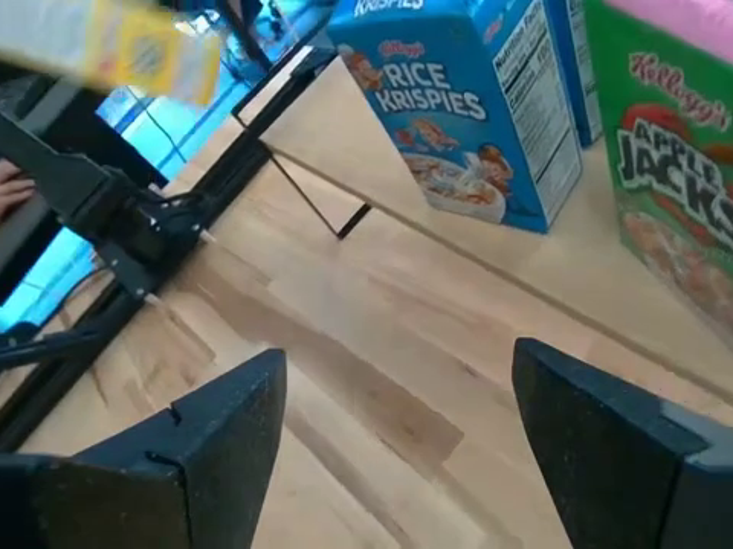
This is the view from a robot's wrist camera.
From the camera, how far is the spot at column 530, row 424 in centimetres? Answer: 9.5 cm
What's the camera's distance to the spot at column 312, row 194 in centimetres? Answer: 60.2 cm
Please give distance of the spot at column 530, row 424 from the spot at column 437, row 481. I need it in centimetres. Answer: 28.5 cm
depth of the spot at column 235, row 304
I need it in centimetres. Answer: 55.6 cm
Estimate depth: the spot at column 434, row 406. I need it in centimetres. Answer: 38.4 cm
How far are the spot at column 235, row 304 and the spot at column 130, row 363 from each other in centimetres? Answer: 16.0 cm
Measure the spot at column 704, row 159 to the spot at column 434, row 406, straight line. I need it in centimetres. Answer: 28.7 cm
